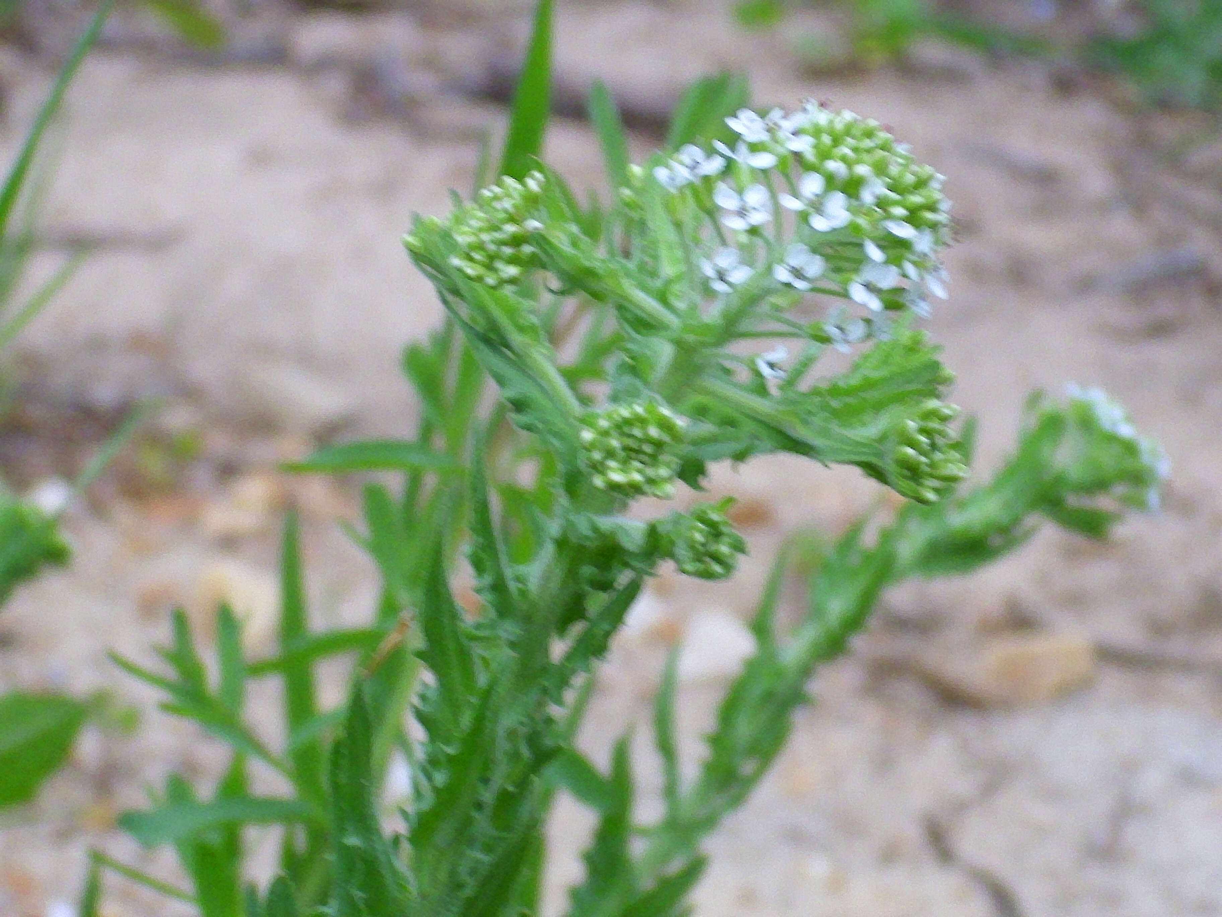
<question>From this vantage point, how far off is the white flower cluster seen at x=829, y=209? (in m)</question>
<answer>0.152 m</answer>
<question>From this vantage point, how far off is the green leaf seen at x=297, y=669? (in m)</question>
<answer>0.217 m</answer>
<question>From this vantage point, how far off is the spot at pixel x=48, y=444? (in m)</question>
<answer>0.348 m</answer>
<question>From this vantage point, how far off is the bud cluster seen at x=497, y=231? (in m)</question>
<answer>0.156 m</answer>
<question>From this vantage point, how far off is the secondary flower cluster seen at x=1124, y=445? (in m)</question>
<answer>0.209 m</answer>
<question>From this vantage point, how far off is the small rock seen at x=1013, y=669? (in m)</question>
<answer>0.318 m</answer>
